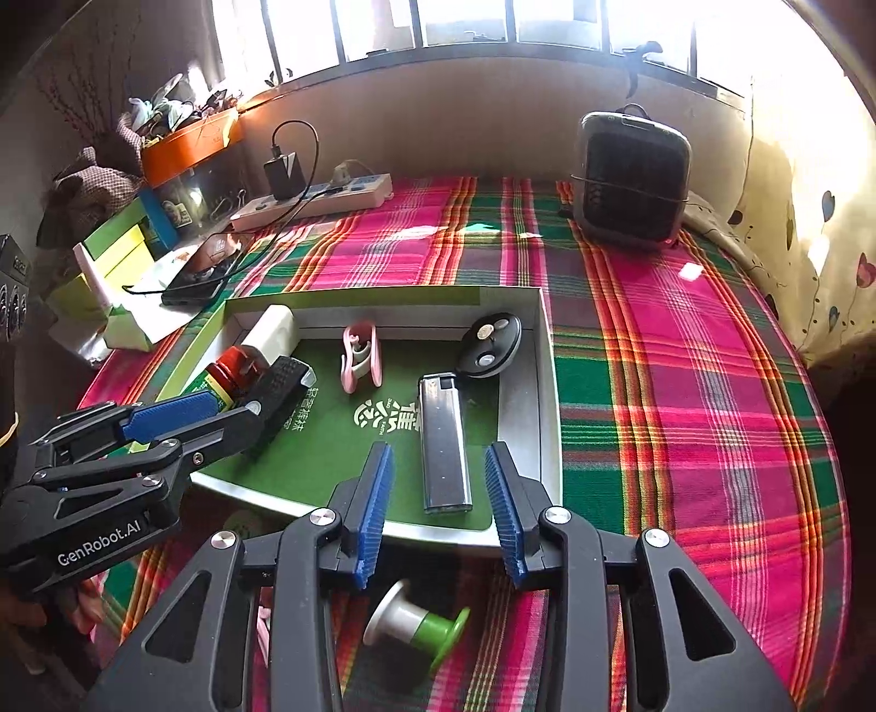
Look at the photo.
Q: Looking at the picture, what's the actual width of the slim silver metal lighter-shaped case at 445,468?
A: roughly 2.0 centimetres
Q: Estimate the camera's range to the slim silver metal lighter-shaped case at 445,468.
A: 15.3 centimetres or so.
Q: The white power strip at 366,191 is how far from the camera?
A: It's 38.2 centimetres away.
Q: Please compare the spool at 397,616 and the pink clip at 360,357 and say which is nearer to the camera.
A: The closer one is the spool.
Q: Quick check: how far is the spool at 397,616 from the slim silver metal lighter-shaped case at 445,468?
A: ~7.3 centimetres
